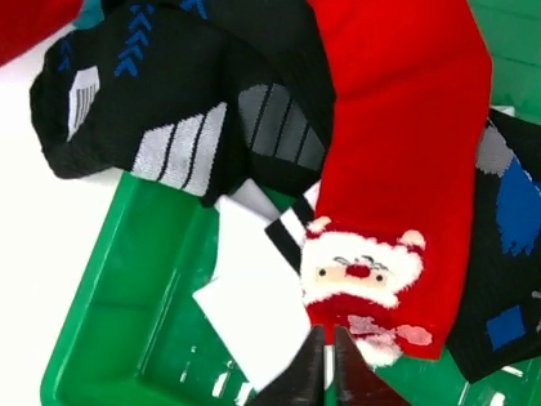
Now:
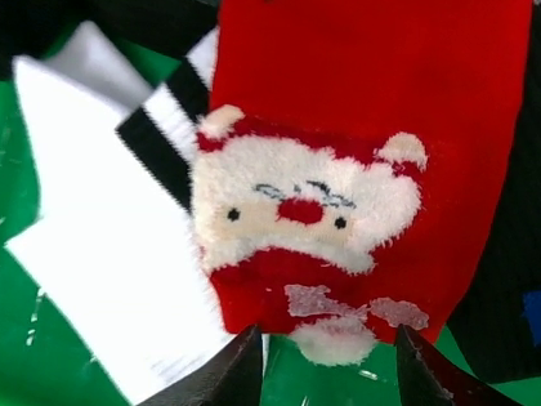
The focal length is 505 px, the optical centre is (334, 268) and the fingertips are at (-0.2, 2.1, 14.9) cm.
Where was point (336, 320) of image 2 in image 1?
[377, 337]
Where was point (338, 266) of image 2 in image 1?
[378, 303]
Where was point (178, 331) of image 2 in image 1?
[285, 345]
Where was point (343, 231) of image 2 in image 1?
[381, 283]
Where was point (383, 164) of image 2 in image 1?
[402, 246]
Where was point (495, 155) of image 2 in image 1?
[462, 241]
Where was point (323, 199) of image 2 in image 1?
[370, 265]
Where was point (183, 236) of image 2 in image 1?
[295, 287]
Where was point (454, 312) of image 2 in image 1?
[449, 334]
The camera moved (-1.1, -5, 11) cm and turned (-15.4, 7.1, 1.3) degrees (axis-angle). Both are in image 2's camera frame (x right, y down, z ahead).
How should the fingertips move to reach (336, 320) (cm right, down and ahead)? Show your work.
In image 1: (377, 337)
Lens distortion: small
Without the rotation = (377, 337) rotated by (15.4, -7.1, -1.3) degrees = (314, 200)
Disparity in y = 200 - 320 = -120 px
Pixels from centre = 200 - 268 = -68 px
Depth = (focal length × move down - pixels from centre × move ahead) / disparity = (505 × (-5) - (-68) × 11) / (-120) = (-2525 - (-748)) / (-120) = -1777 / (-120) = 14.8 cm
Right of the camera = (x - centre x) × depth / focal length = (336 - 334) × 14.8 / 505 = 0.1 cm
Down from the camera = (y - centre y) × depth / focal length = (320 - 268) × 14.8 / 505 = 1.5 cm
Offset = (right, down, depth) - fingertips = (0.1, 1.5, 14.8) - (-0.2, 2.1, 14.9) = (0.3, -0.6, -0.1) cm
Between the fingers? yes
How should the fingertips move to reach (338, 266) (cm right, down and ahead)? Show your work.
In image 1: (378, 303)
Lens distortion: small
Without the rotation = (378, 303) rotated by (15.4, -7.1, -1.3) degrees = (314, 165)
Disparity in y = 165 - 266 = -101 px
Pixels from centre = 165 - 268 = -103 px
Depth = (focal length × move down - pixels from centre × move ahead) / disparity = (505 × (-5) - (-103) × 11) / (-101) = (-2525 - (-1133)) / (-101) = -1392 / (-101) = 13.8 cm
Right of the camera = (x - centre x) × depth / focal length = (338 - 334) × 13.8 / 505 = 0.1 cm
Down from the camera = (y - centre y) × depth / focal length = (266 - 268) × 13.8 / 505 = -0.1 cm
Offset = (right, down, depth) - fingertips = (0.1, -0.1, 13.8) - (-0.2, 2.1, 14.9) = (0.3, -2.2, -1.1) cm
Between the fingers? no
